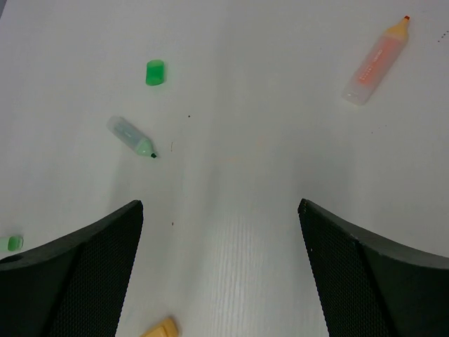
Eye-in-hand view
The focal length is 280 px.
how much distance between gripper fingers and the bright green cap at (155, 67)
(in m) Roughly is fine. Tell me briefly.
approx 0.30 metres

